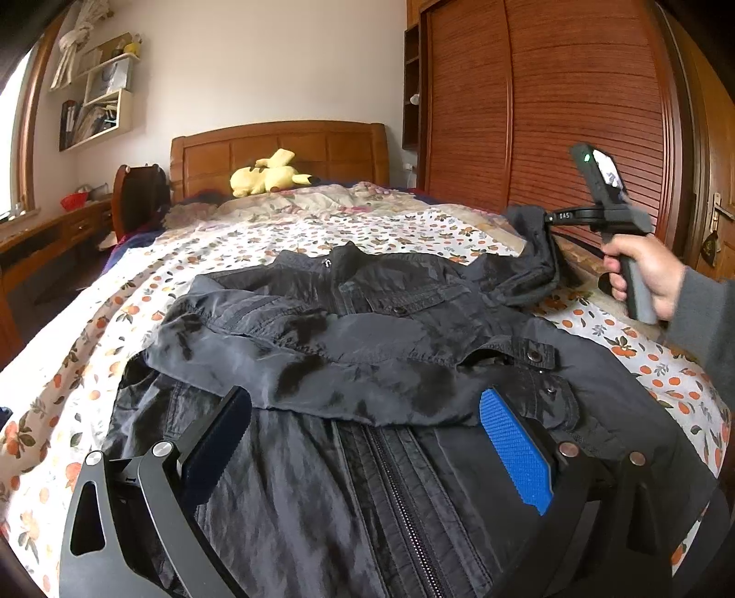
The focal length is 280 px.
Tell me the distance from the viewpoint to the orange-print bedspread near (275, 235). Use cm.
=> 80.9 centimetres.
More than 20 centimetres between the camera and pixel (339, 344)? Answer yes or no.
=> Yes.
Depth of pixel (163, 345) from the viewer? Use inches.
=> 10.7 inches.
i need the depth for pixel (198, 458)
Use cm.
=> 6.3 centimetres.
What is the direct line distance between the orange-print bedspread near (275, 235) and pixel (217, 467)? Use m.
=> 0.819 metres.
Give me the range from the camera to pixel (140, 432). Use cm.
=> 16.8 centimetres.
